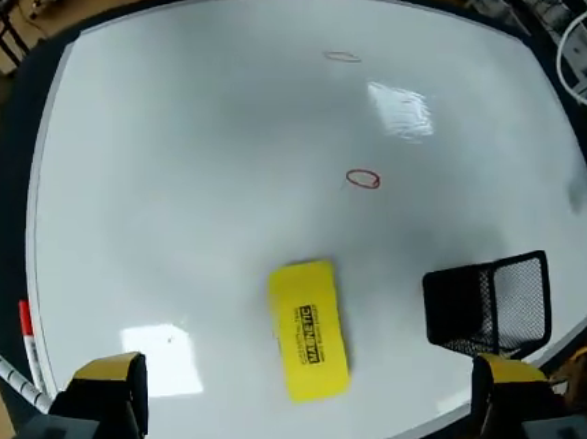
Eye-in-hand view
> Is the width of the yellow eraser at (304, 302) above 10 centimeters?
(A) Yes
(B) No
B
